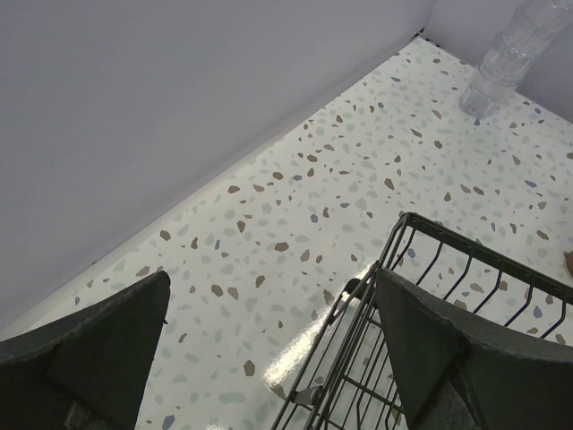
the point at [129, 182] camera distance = 464mm.
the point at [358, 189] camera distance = 584mm.
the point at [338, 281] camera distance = 503mm.
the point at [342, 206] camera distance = 566mm.
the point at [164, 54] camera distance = 376mm.
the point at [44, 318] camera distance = 454mm.
